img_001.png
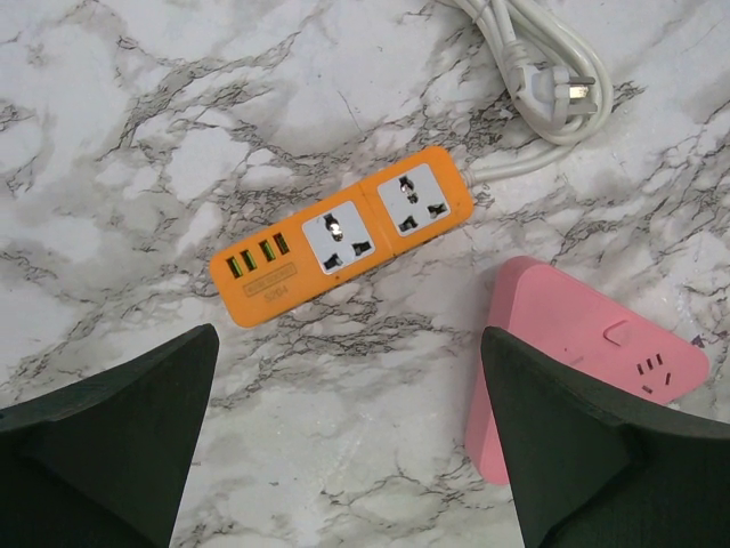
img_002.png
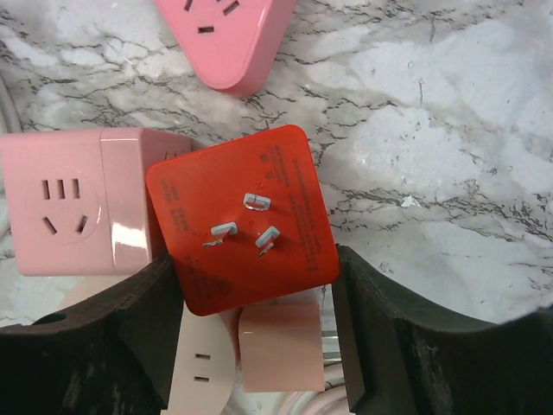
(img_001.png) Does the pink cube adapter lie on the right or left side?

right

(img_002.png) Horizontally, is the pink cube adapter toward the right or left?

left

